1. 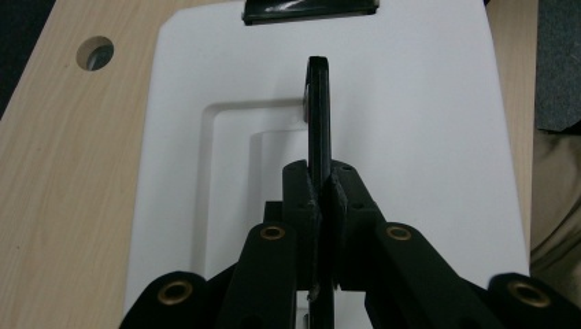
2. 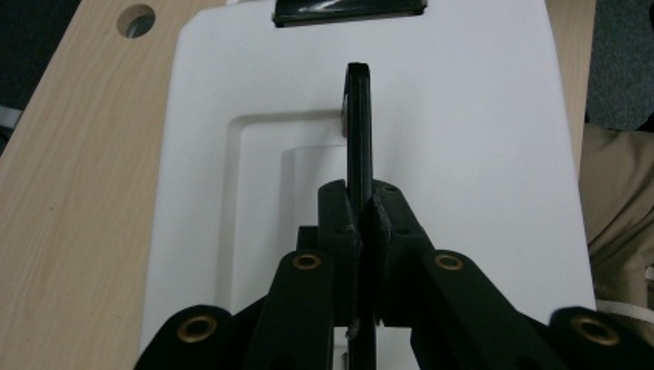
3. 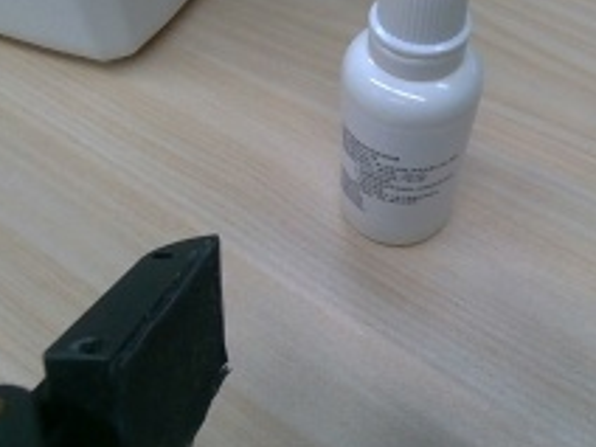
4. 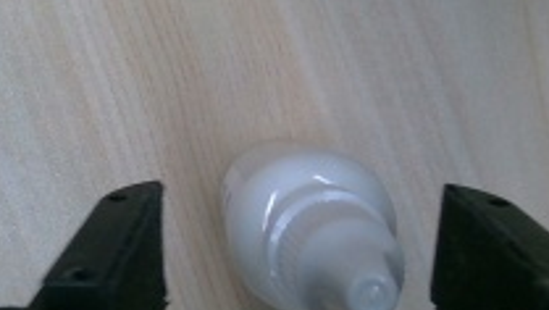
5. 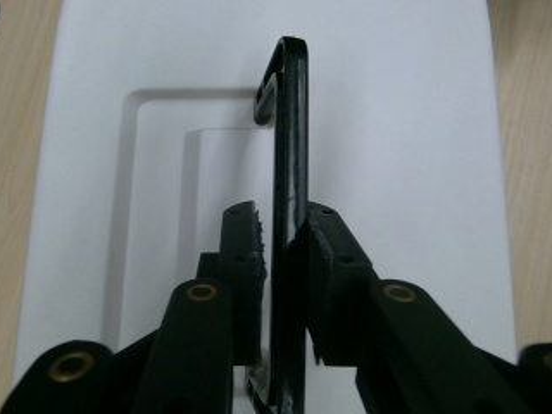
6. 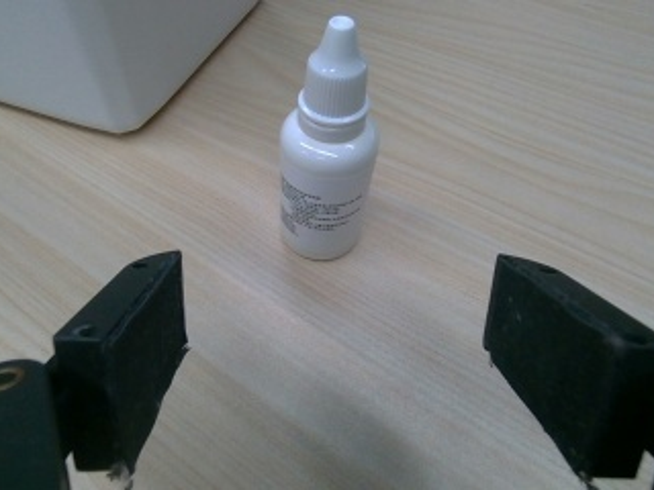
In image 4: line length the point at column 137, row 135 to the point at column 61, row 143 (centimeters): 2
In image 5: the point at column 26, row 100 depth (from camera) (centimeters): 30
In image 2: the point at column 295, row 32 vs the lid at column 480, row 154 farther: point at column 295, row 32
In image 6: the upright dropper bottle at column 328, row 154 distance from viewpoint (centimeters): 13
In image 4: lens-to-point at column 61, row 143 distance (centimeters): 15
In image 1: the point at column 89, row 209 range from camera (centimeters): 33
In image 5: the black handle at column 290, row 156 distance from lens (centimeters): 9
